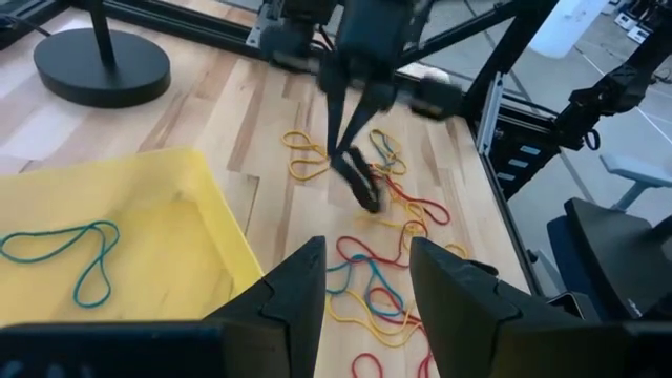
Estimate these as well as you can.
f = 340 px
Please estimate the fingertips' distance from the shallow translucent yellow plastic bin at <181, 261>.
27.4 centimetres.
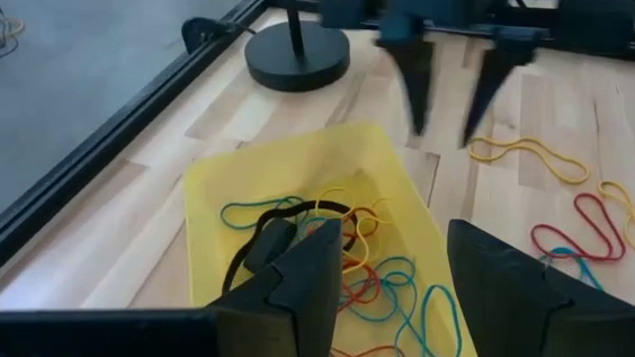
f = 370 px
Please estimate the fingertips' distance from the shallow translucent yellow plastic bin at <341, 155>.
28.1 centimetres.
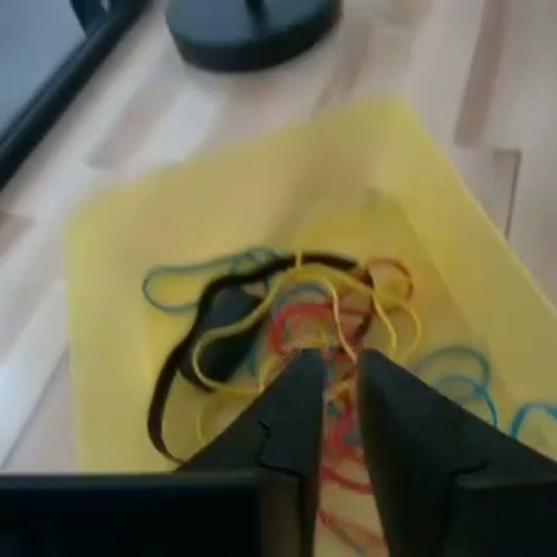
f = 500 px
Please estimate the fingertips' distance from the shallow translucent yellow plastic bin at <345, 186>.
21.1 centimetres.
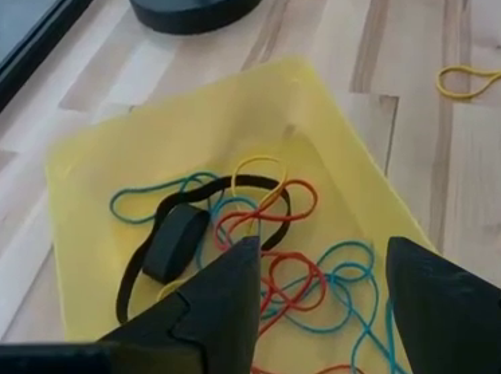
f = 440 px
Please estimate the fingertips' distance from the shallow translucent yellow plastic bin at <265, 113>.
24.1 centimetres.
